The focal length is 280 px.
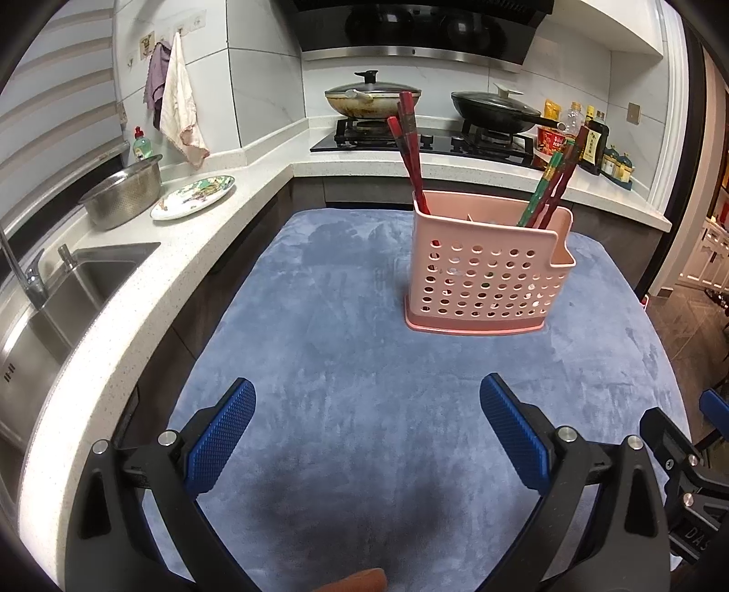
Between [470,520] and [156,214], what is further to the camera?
[156,214]

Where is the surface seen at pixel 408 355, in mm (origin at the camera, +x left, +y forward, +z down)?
(-47, 297, 65)

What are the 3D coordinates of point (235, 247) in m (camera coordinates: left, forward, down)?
(0.231, 0.459, -0.085)

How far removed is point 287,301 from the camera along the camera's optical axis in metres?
0.362

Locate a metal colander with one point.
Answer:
(122, 195)

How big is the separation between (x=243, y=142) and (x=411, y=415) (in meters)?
0.759

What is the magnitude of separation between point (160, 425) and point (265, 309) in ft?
0.739

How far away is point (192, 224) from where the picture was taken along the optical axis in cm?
41.9

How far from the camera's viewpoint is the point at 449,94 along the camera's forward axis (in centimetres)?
91.2

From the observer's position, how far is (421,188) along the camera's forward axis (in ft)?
0.791

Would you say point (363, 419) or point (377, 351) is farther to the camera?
point (377, 351)

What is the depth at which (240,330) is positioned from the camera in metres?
0.327

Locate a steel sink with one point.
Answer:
(68, 291)

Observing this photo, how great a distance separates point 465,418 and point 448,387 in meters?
0.039

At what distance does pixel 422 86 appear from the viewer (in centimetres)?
90.8

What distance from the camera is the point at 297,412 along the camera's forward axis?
25.1 cm

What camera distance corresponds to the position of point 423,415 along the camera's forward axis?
246mm

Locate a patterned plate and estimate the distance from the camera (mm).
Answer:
(194, 196), 511 mm

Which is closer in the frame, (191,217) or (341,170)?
(191,217)

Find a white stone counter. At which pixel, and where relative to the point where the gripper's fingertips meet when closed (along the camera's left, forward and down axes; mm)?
[139, 275], offset (337, 188, -65)

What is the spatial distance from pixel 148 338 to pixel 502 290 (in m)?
0.404
